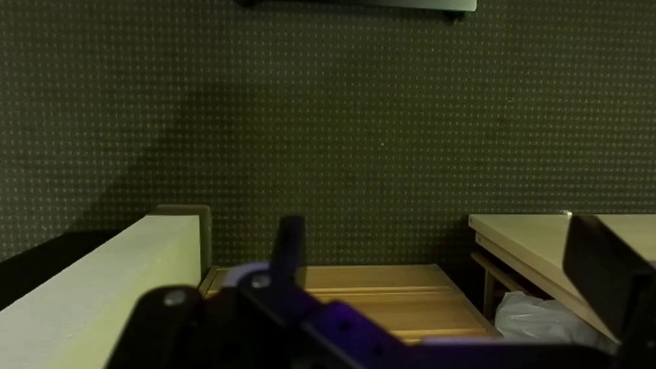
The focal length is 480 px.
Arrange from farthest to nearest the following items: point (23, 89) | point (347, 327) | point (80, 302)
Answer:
point (23, 89) → point (80, 302) → point (347, 327)

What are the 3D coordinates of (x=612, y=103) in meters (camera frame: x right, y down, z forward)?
(0.845, -0.240, 1.407)

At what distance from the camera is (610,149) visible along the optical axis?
1426 mm

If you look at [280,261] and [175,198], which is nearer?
[280,261]

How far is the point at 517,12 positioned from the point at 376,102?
471mm

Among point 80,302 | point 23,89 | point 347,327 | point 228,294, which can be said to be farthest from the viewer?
point 23,89

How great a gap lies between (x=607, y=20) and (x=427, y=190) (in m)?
0.712

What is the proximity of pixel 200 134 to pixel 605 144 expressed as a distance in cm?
118.5

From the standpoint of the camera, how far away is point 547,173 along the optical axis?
1.425m

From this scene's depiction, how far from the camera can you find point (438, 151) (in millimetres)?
1395

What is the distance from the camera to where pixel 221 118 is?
1336 mm

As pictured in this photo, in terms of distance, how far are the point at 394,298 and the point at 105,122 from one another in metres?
0.885

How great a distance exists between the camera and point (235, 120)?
4.397 ft

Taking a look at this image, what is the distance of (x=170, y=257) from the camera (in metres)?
1.000

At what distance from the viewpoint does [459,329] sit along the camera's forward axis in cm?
99.7

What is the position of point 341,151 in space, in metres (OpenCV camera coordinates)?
(0.040, -0.095, 1.376)

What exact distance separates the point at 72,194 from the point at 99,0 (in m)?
0.512

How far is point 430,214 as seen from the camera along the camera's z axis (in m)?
1.422

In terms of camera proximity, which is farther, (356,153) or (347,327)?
(356,153)

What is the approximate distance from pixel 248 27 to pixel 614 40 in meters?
1.048

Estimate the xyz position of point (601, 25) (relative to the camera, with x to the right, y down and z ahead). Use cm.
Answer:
(79.1, -46.0, 137.0)

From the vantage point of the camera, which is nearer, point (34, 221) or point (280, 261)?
point (280, 261)

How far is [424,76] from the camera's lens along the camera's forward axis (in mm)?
1359
